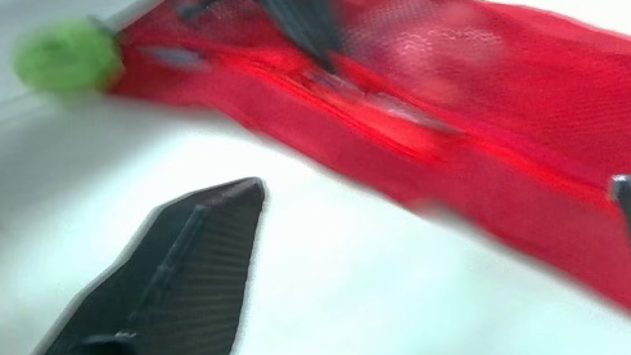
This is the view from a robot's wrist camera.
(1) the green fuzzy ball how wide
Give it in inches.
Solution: 2.5 in
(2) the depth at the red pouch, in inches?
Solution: 9.8 in
